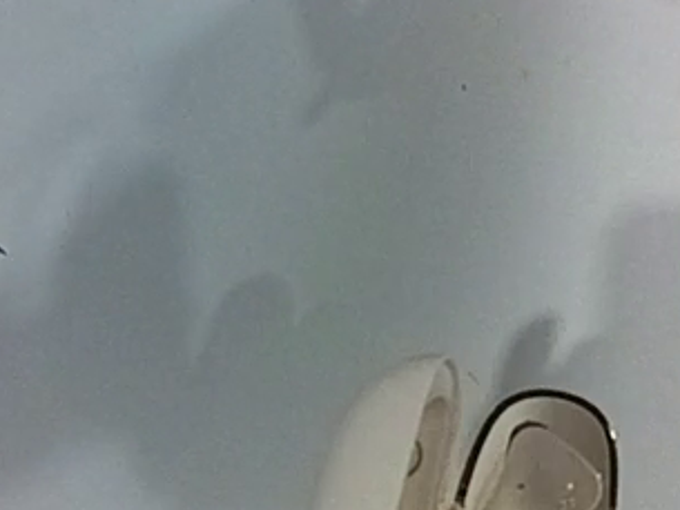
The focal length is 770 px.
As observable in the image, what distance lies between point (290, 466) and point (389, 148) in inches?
4.65

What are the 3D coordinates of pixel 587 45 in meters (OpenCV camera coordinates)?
(0.097, -0.080, 0.281)

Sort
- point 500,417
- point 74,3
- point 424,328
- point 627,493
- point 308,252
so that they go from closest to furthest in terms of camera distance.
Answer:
point 500,417, point 627,493, point 424,328, point 308,252, point 74,3

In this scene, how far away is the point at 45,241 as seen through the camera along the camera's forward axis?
28.3 cm

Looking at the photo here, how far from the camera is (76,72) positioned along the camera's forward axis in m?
0.33

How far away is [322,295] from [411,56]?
10.6cm

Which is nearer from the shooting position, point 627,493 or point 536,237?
point 627,493

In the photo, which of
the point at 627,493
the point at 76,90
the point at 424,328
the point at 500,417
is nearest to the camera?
the point at 500,417

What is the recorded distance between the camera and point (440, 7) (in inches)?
11.98

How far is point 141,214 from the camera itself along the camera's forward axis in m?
0.28

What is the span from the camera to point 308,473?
22.2cm

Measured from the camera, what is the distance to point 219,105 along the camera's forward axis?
300mm

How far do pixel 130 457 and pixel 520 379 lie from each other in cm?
12.4

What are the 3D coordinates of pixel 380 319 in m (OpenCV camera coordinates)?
(0.013, 0.021, 0.243)

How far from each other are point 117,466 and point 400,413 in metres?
0.16

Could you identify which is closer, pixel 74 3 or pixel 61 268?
pixel 61 268

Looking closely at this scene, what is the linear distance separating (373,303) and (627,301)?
0.267ft

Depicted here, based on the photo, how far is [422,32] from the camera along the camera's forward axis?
29.9 centimetres

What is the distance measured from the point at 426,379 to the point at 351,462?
0.02 metres

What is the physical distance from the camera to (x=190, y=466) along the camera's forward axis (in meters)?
0.23

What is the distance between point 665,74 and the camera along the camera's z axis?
26.8 centimetres

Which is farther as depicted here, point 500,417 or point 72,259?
point 72,259

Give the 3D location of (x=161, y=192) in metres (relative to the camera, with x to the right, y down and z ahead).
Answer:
(-0.067, -0.023, 0.283)
